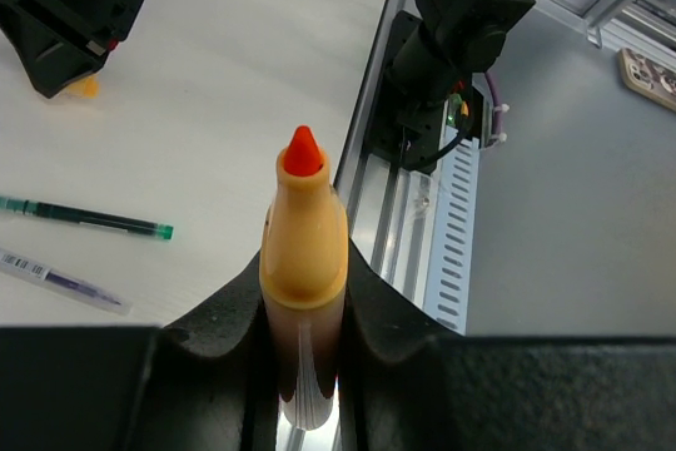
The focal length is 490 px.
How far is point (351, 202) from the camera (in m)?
0.403
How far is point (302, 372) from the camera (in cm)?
9.3
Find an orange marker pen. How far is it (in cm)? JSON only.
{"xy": [306, 236], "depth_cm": 7.2}
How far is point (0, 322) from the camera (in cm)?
27.6
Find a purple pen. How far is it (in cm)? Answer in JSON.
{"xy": [16, 266], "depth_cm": 28.9}
